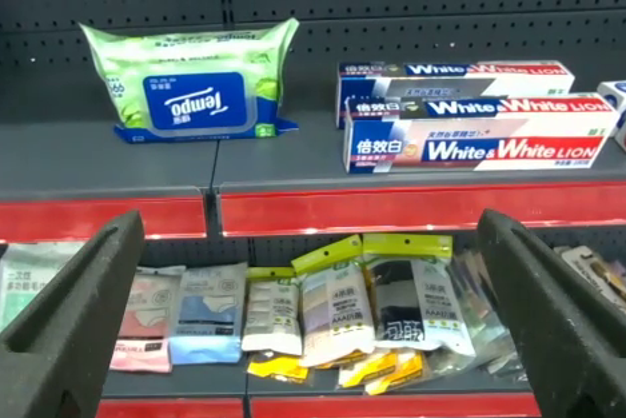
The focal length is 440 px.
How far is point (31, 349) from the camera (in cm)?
8.1
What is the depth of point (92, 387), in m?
0.092
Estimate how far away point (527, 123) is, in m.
0.362
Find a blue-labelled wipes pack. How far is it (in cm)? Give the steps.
Location: (190, 80)
Opposite edges: (106, 83), (282, 78)
Size in the image = √((282 - 106)² + (83 - 78)²) = 176 px
Actual size ≈ 16.5 cm
Distance from the camera = focal length · actual size / size in the image = 440 · 16.5 / 176 = 41.2 cm
